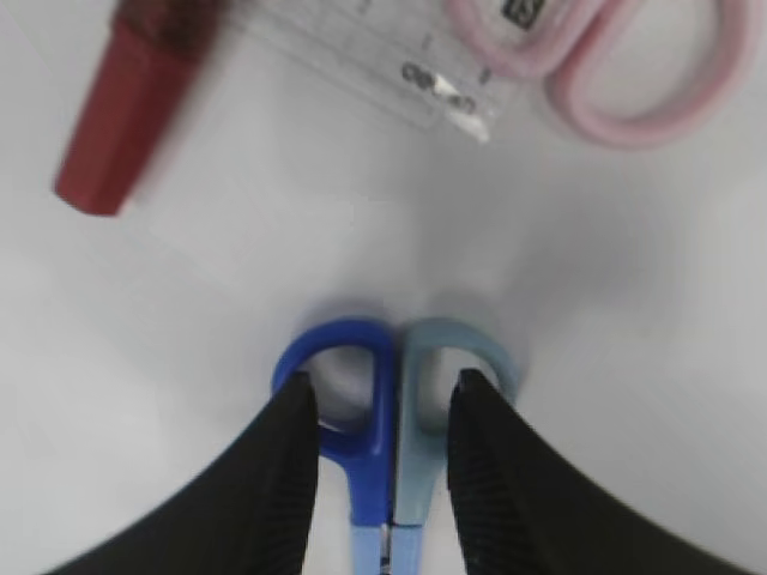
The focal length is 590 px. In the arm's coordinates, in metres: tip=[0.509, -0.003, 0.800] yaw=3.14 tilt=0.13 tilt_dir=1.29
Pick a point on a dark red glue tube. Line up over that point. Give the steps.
Dark red glue tube: pixel (126, 108)
Going straight down, the gripper lands at: (380, 378)
Offset right in the picture ≈ -0.040 m
Offset up in the picture ≈ 0.057 m
Picture right, in the arm's axes = (cos(yaw), sin(yaw)) = (cos(3.14), sin(3.14)) = (-1.000, 0.002)
Picture up, in the arm's axes = (-sin(yaw), cos(yaw)) = (-0.002, -1.000)
Move = offset right · picture right + offset up · picture up = -0.040 · (-1.000, 0.002) + 0.057 · (-0.002, -1.000) = (0.040, -0.057) m
New position = tip + move = (0.509, -0.003) + (0.040, -0.057) = (0.549, -0.060) m
Distance to move = √(0.040² + (-0.057)²) = 0.070 m
Lined up before moving (within 0.02 m)? 0.070 ≥ 0.02, so no
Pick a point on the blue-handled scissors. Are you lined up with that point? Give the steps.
Blue-handled scissors: pixel (386, 409)
Going straight down, the gripper lands at: (380, 378)
Offset right in the picture ≈ 0.001 m
Offset up in the picture ≈ -0.007 m
Picture right, in the arm's axes = (cos(yaw), sin(yaw)) = (cos(3.14), sin(3.14)) = (-1.000, 0.002)
Picture up, in the arm's axes = (-sin(yaw), cos(yaw)) = (-0.002, -1.000)
Move = offset right · picture right + offset up · picture up = 0.001 · (-1.000, 0.002) + (-0.007) · (-0.002, -1.000) = (-0.001, 0.007) m
New position = tip + move = (0.509, -0.003) + (-0.001, 0.007) = (0.508, 0.004) m
Distance to move = √((-0.001)² + 0.007²) = 0.007 m
Lined up (within 0.02 m)? 0.007 < 0.02, so yes
